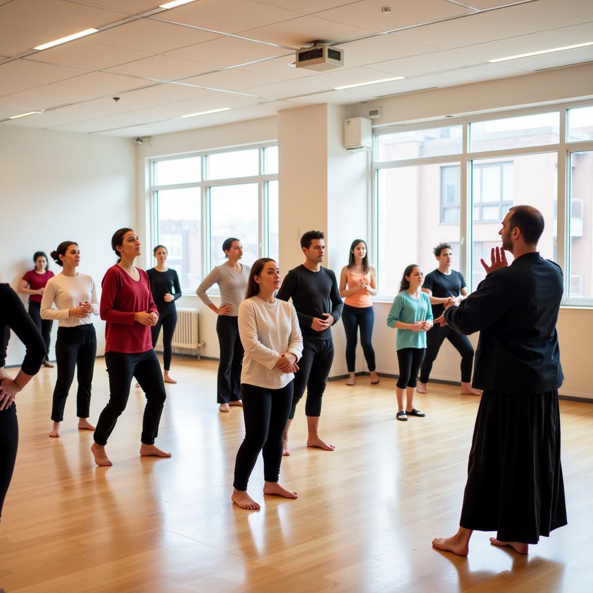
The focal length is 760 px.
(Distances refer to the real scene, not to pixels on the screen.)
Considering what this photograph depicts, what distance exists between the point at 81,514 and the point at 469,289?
5559 millimetres

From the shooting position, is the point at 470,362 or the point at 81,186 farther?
the point at 81,186

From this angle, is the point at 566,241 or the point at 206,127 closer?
the point at 566,241

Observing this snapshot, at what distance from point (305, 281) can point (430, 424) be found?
2.15 meters

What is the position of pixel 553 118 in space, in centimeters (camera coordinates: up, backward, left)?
(188, -799, -271)

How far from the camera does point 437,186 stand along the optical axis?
9.05 m

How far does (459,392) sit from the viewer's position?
8422 mm

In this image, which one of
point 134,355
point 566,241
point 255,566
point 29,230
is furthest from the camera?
point 29,230

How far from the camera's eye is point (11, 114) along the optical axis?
384 inches

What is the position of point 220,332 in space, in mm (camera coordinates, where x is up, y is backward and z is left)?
(-345, -7348, 738)

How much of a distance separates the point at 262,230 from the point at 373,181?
76.1 inches

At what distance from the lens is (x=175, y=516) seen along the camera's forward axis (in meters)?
4.35

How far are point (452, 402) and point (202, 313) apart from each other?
4781mm

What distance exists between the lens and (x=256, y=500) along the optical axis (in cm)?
463

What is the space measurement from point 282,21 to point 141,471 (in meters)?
3.46

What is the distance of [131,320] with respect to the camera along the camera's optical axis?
506 cm

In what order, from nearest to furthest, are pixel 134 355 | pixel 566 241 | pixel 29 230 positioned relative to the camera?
pixel 134 355 < pixel 566 241 < pixel 29 230

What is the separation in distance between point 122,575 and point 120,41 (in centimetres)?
441

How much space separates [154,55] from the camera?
673 cm

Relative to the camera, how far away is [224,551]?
380 cm

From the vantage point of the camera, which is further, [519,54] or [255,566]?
[519,54]

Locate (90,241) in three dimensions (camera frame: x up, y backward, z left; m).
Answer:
(0.85, -11.58, 3.16)

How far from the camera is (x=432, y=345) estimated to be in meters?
8.34
